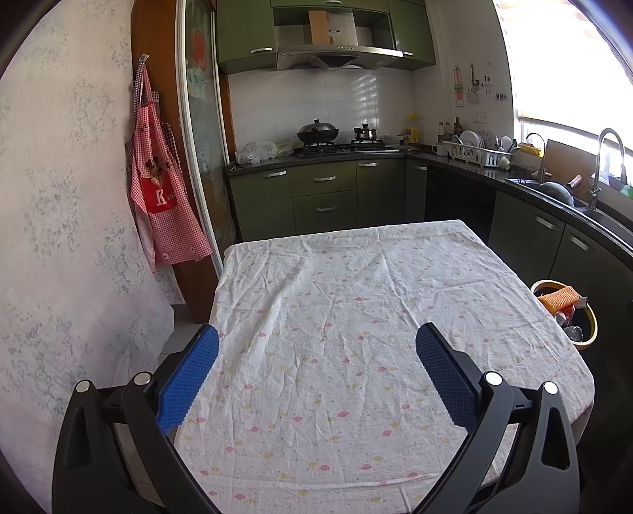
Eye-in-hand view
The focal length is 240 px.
Question: distance from camera to the table at pixel (336, 316) in m? Just the number.
Answer: 0.37

Question: distance from camera to the surface at (317, 419) in m? Just the number.
Answer: 0.23

Question: distance from camera to the surface at (340, 182) in m? Just the number.
Answer: 1.64

Question: distance from camera to the surface at (151, 364) in m? Just the number.
Answer: 0.80

Question: distance from camera to the surface at (200, 296) in m? Just the number.
Answer: 1.23

Question: distance from camera to the surface at (236, 188) in m? Just the number.
Answer: 1.54

Question: How far is the surface at (255, 63) from me, looking through this camera in m? Just the number.
Answer: 1.38

